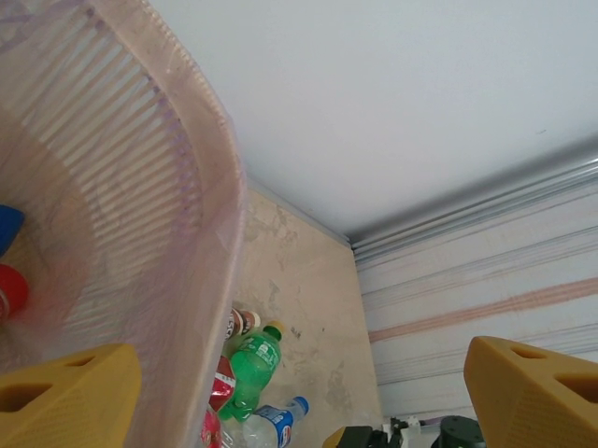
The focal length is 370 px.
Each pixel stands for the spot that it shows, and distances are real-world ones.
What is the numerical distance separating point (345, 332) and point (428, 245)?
348mm

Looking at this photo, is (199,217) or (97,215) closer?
(199,217)

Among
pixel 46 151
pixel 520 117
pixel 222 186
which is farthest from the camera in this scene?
pixel 520 117

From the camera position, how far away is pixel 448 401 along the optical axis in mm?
827

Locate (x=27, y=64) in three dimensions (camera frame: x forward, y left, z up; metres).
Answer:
(0.173, 0.129, 0.075)

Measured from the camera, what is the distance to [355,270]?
1007 mm

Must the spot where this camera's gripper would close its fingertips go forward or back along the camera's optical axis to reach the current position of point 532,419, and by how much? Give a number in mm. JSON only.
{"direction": "back", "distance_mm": 25}

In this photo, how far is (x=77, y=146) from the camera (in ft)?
0.652

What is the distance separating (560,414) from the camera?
0.061m

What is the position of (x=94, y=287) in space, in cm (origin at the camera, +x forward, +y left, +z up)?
(19.2, 10.7, -3.5)

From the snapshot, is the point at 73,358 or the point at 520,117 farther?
the point at 520,117

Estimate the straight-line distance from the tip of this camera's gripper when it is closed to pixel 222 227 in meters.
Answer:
0.073

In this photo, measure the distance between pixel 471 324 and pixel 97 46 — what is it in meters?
0.918

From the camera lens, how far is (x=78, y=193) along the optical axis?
21.1 cm

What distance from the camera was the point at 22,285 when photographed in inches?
8.83

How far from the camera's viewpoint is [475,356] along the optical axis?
0.089 m

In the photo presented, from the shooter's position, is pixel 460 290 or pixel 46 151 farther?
pixel 460 290

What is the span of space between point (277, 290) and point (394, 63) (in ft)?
1.479

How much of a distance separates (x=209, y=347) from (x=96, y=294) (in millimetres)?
102

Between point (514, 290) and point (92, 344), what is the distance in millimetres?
895

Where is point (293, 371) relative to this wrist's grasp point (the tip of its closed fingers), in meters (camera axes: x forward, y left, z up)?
(0.532, 0.003, -0.225)

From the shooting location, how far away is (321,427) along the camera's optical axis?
0.633 m

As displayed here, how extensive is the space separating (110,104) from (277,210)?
599mm

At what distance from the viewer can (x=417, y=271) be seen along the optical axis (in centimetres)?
97.8

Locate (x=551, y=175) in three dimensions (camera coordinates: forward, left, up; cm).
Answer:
(85.4, -60.8, 11.1)

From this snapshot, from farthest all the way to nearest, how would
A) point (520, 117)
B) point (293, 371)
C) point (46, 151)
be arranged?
1. point (520, 117)
2. point (293, 371)
3. point (46, 151)

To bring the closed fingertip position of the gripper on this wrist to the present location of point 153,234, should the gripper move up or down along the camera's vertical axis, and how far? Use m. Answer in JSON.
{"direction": "up", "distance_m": 0.028}
